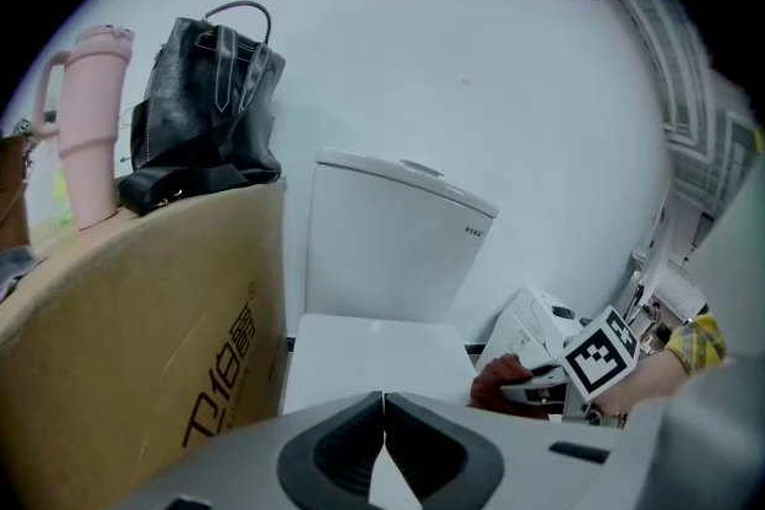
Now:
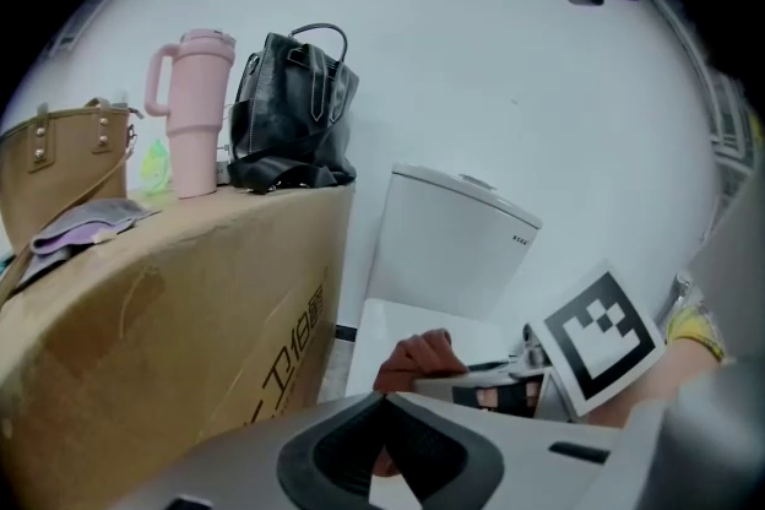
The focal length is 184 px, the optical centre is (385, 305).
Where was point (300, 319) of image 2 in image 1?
[221, 353]
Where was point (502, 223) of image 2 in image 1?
[451, 214]
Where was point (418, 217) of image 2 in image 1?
[352, 213]
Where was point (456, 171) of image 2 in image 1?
[397, 156]
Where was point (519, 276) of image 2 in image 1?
[475, 267]
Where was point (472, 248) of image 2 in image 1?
[419, 244]
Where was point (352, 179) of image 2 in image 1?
[275, 175]
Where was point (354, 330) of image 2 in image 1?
hidden
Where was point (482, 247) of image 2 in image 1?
[430, 242]
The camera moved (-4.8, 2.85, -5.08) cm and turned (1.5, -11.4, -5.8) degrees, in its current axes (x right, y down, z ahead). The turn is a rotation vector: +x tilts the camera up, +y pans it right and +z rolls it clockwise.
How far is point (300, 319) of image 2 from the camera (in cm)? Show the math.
Same point in image 1: (221, 353)
Lens distortion: too large to triangulate
Depth by eye ≈ 29.7 cm
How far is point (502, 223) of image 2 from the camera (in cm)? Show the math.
Same point in image 1: (451, 214)
Lens distortion: too large to triangulate
Depth by eye ≈ 33.4 cm
